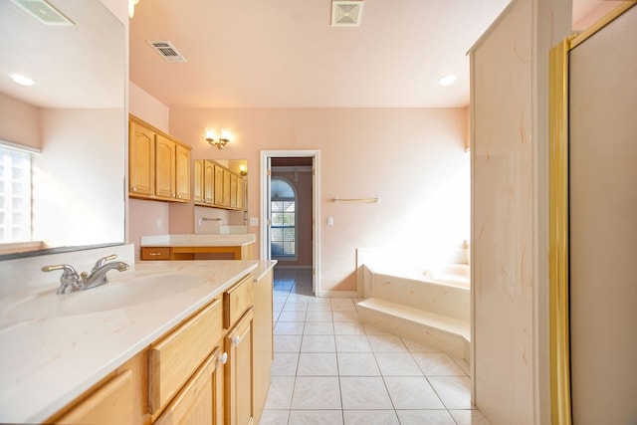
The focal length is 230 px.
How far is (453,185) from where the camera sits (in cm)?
312

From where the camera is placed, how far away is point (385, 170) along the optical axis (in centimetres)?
315

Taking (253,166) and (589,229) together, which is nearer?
(589,229)

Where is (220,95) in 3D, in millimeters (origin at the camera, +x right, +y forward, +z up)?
(-1170, 2783, 1402)

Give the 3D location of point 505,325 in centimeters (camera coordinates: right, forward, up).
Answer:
(89, 112, -54)

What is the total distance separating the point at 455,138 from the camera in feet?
10.2

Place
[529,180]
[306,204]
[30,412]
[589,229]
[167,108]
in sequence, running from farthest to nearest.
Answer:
1. [306,204]
2. [167,108]
3. [529,180]
4. [589,229]
5. [30,412]

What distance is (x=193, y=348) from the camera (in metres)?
0.65

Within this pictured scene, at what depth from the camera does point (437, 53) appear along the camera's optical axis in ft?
6.91

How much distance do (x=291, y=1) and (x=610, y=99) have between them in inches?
69.7

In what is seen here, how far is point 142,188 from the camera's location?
2186 millimetres

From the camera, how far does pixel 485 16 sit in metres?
1.73

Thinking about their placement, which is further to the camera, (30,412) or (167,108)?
(167,108)

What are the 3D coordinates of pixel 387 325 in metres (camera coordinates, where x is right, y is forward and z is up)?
(0.65, 2.20, -1.07)

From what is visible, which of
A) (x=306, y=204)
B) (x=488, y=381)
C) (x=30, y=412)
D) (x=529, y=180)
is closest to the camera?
(x=30, y=412)

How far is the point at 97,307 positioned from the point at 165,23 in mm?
2047

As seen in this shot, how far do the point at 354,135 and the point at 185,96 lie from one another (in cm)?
215

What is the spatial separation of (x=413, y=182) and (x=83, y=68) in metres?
3.14

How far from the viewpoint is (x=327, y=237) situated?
3.16 meters

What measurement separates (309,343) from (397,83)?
110 inches

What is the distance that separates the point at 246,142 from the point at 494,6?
2.72 m

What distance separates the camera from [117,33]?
1167 millimetres

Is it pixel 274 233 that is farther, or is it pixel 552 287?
pixel 274 233
